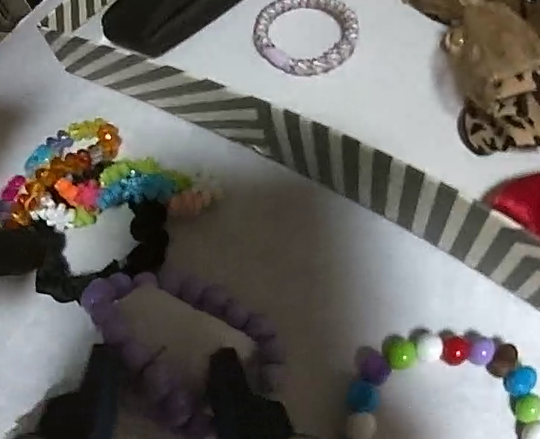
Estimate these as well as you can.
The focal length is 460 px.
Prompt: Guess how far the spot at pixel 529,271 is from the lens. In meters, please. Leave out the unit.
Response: 0.127

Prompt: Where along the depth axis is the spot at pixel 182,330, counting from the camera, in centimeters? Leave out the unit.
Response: 12.4

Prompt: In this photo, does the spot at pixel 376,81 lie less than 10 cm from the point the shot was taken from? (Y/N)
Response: N

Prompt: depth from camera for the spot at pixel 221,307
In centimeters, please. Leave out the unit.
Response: 14.9

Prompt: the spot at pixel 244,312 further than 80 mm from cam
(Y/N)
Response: Y

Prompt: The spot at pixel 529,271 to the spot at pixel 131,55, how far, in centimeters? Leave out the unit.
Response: 16.9

